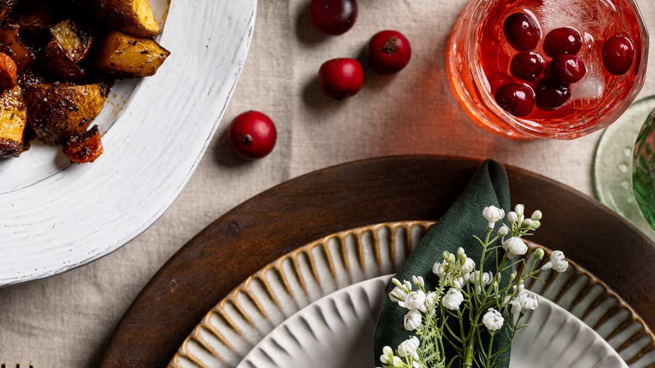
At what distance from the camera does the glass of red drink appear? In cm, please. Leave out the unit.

60

